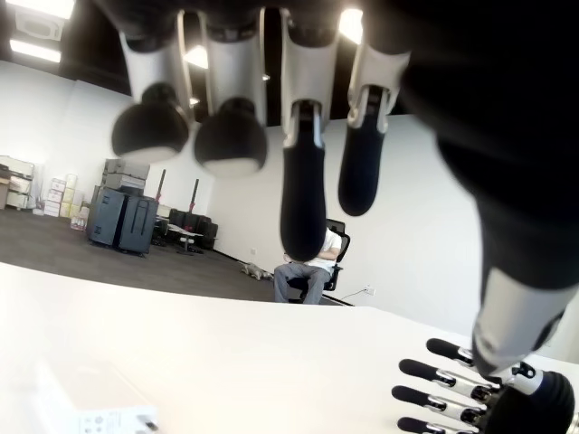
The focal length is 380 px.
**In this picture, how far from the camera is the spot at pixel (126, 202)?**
The depth is 434cm.

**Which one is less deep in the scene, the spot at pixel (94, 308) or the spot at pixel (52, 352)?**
Should be the spot at pixel (52, 352).

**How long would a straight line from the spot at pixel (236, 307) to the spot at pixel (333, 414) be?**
~35cm

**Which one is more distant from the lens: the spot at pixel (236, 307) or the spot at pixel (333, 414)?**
The spot at pixel (236, 307) sits farther back.

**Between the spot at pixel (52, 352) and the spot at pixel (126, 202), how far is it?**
Roughly 449cm in a straight line.

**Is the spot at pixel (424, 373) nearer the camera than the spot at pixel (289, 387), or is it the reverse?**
Closer: the spot at pixel (424, 373)

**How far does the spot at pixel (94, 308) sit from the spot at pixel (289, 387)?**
About 24cm, straight-line.

